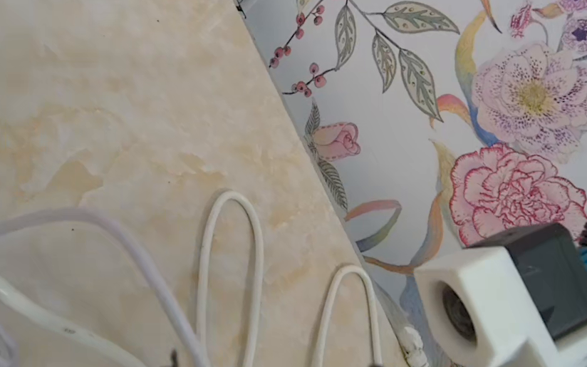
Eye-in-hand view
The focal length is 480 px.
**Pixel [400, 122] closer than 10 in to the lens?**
no

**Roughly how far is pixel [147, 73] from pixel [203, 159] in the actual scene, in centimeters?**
9.1 cm

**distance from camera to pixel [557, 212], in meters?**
0.508 m

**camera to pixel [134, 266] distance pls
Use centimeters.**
34.8 cm

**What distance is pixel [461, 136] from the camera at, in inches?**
21.5 in

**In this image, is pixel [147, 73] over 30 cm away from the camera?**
yes

